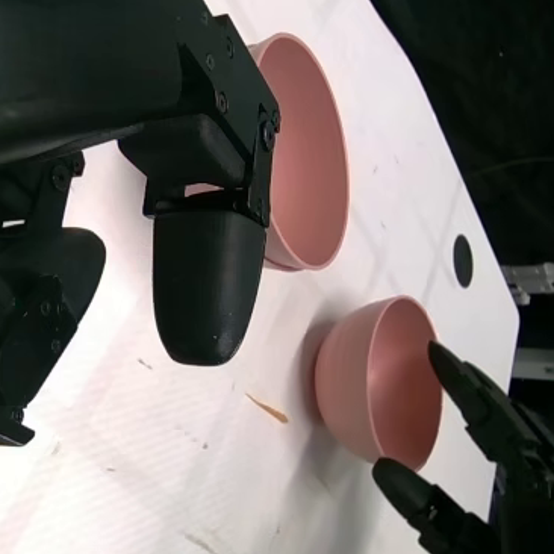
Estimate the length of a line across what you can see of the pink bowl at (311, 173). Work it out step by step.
Actual span ≈ 12.3 cm
Edge pixels: (293, 37), (311, 268)
Span in pixels = √((311 − 293)² + (268 − 37)²) = 232 px
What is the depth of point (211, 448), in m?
0.337
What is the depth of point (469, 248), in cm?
67.4
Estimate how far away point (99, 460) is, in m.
0.280
